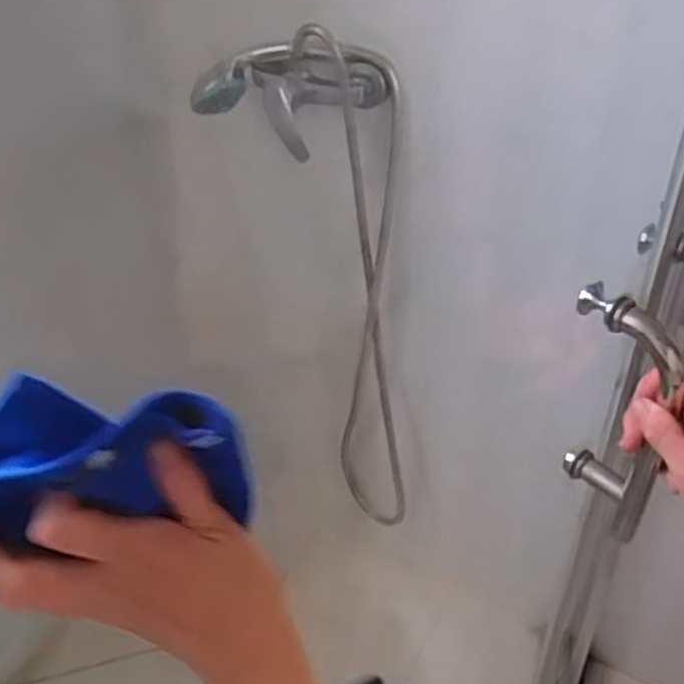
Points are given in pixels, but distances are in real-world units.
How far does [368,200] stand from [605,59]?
0.354 meters

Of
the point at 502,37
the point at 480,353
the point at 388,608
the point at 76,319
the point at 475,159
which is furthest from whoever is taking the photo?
the point at 388,608

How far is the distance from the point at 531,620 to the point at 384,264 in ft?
2.339

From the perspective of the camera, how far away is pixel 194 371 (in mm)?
1239

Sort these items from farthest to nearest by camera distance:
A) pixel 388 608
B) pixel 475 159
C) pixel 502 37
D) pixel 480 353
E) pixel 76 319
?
1. pixel 388 608
2. pixel 480 353
3. pixel 76 319
4. pixel 475 159
5. pixel 502 37

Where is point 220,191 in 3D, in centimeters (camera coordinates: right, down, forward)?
(-16.9, -21.1, 103.5)

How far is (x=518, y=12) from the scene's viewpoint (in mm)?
774

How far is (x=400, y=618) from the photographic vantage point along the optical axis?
1.367 metres

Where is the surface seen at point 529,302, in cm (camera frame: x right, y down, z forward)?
(28.4, -6.3, 114.8)

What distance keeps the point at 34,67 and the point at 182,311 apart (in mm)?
408

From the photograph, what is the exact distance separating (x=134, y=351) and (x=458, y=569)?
2.301ft

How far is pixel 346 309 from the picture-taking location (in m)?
1.174

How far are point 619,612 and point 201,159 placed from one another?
95.1 centimetres

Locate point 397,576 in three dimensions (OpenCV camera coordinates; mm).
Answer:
(99, 418, 1385)

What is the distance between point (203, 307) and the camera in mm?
1162

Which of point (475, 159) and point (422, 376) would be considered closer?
point (475, 159)

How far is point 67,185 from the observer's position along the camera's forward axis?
0.998m

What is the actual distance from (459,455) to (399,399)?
0.155 m

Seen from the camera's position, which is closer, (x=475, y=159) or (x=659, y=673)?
(x=475, y=159)

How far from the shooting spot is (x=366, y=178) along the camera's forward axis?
1003 mm

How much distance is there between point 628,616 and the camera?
4.028 ft

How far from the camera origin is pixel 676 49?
76.3cm

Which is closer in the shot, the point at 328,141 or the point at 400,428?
the point at 328,141
